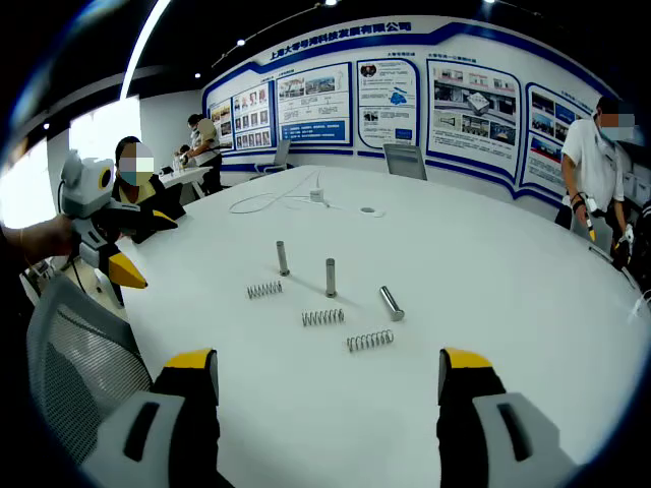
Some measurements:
Is the surface at (213, 222) less than 4 feet away from where the picture was taken?
=> yes
How far does the surface at (196, 170) lie from the point of view of this shot, in feet?
=> 6
If I'm looking through this camera, how far away is the surface at (319, 75), in feet?
=> 6
How far is the surface at (229, 171) from where the picture was taken, in feet?
=> 12
Who is nearer to the camera, the surface at (464, 102) or the surface at (350, 171)?
=> surface at (350, 171)
How far is the surface at (350, 171) from the surface at (229, 171), in feet?
=> 12
